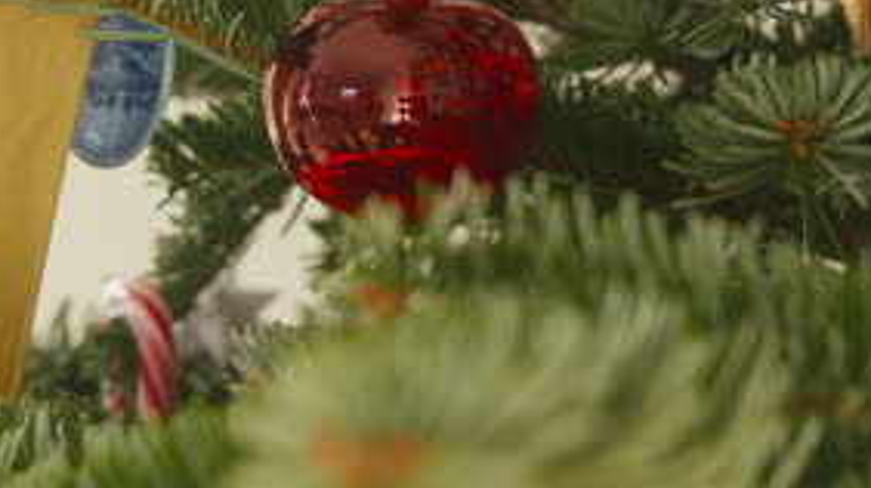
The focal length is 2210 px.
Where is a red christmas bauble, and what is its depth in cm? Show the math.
Position in the image: (403, 84)
Edge pixels: (307, 189), (471, 4)
Apparent span = √((471 - 307)² + (189 - 4)²) = 247 px
Actual span ≈ 6.1 cm
Distance = focal length · actual span / apparent span = 2210 · 6.1 / 247 = 54.6 cm
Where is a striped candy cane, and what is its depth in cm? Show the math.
Position in the image: (146, 344)
Edge pixels: (131, 282), (162, 418)
Apparent span = √((162 - 131)² + (418 - 282)²) = 139 px
Actual span ≈ 4.7 cm
Distance = focal length · actual span / apparent span = 2210 · 4.7 / 139 = 74.7 cm
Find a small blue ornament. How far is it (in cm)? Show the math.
Position in the image: (122, 94)
Edge pixels: (100, 168), (143, 23)
Apparent span = √((143 - 100)² + (168 - 23)²) = 151 px
Actual span ≈ 4.6 cm
Distance = focal length · actual span / apparent span = 2210 · 4.6 / 151 = 67.3 cm
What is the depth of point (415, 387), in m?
0.374
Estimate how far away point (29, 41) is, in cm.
59.5
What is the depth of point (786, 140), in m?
0.529
